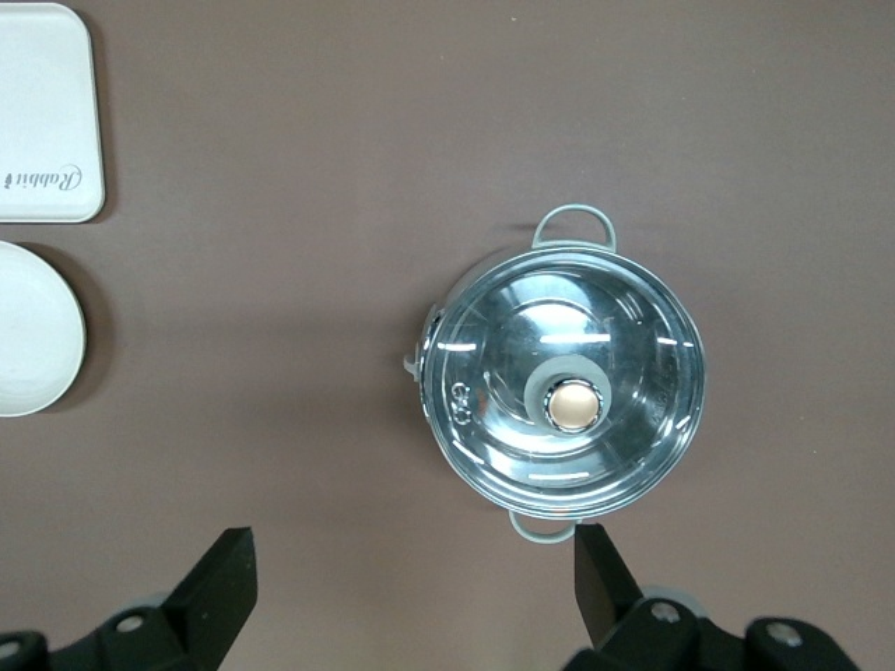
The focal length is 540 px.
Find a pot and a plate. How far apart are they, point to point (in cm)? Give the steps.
Pot: pixel (557, 366), depth ≈ 44.6 cm
Plate: pixel (42, 320), depth ≈ 61.1 cm
Offset across the image ≈ 55.5 cm
Depth offset = 61.1 - 44.6 = 16.5 cm
Total distance = √(offset across the image² + depth offset²) = √(55.5² + 16.5²) = 57.9 cm
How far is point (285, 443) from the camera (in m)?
0.624
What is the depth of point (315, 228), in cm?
58.6
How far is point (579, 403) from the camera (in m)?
0.428
